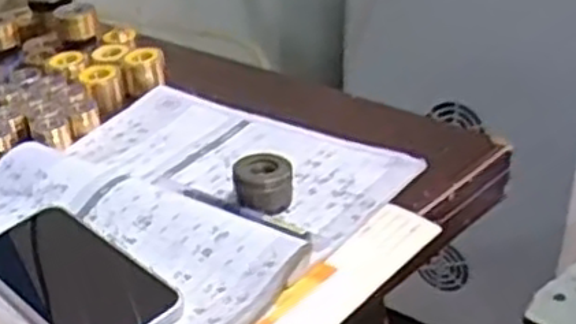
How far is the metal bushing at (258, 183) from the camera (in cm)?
59.2
